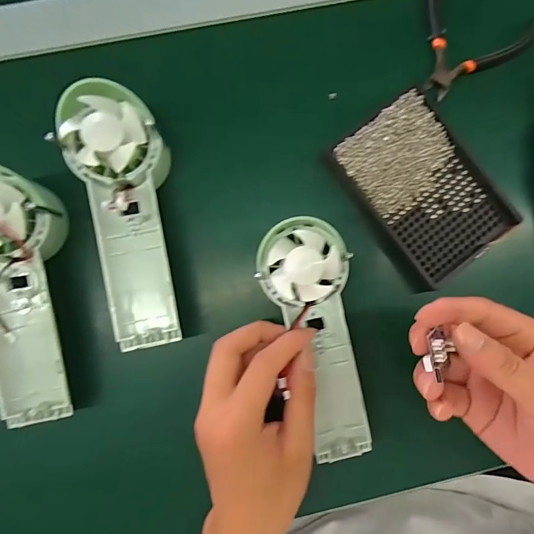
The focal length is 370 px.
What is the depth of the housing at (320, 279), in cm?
26.9
